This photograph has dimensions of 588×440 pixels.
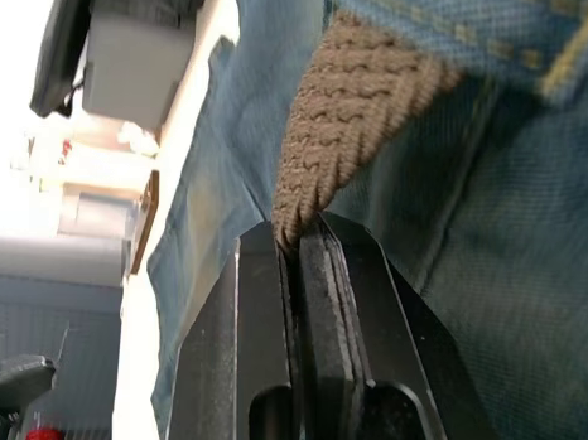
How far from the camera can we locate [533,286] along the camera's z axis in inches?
3.22

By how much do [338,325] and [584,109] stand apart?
4.6cm

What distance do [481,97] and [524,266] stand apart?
29mm

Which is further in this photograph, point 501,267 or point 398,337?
point 501,267

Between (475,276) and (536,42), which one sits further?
(475,276)

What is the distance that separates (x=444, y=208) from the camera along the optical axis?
97 millimetres

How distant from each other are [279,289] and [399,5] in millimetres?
45

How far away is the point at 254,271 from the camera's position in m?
0.069

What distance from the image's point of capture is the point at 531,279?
0.082m

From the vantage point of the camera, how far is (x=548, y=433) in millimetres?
78

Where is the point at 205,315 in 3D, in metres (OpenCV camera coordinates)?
(-0.012, 0.013, 0.067)

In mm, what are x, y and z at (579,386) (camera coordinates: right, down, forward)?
(42, 25, 75)

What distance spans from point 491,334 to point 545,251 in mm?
17

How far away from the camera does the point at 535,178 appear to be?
0.080 meters

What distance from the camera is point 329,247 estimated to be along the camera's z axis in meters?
0.074

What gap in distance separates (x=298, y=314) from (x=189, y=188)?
1.044 feet

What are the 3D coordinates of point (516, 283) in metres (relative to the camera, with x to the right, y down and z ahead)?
(0.037, 0.010, 0.084)

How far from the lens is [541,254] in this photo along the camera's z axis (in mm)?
81

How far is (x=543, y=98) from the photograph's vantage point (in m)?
0.073

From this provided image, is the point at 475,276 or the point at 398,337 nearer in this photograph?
the point at 398,337

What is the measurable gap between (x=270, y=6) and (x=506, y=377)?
20.6cm
